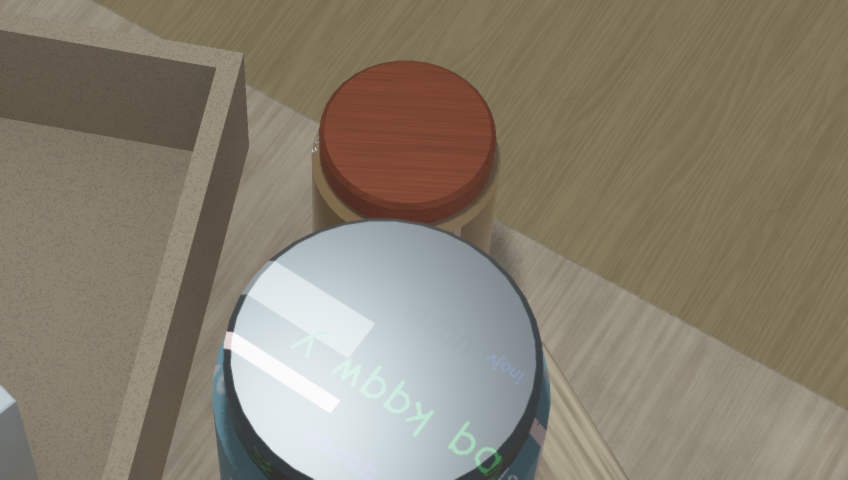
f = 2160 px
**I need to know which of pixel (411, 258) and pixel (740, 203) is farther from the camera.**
Pixel (740, 203).

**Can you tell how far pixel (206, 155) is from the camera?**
0.895 m.

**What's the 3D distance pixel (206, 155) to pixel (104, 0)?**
0.945 m.

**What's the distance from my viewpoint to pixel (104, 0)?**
1.808 m.

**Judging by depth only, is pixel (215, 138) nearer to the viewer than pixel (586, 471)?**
Nope.

